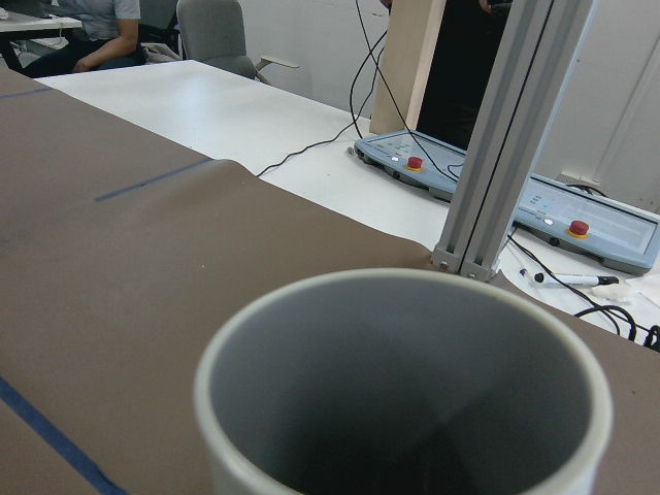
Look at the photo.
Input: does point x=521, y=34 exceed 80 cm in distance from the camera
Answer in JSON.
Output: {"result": false}
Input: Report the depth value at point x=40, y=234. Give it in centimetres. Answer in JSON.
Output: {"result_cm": 50.2}
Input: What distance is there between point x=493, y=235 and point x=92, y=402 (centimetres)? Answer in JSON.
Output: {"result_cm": 38.7}
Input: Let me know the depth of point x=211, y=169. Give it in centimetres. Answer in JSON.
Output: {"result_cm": 68.7}
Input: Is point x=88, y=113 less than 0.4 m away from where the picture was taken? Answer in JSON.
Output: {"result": false}
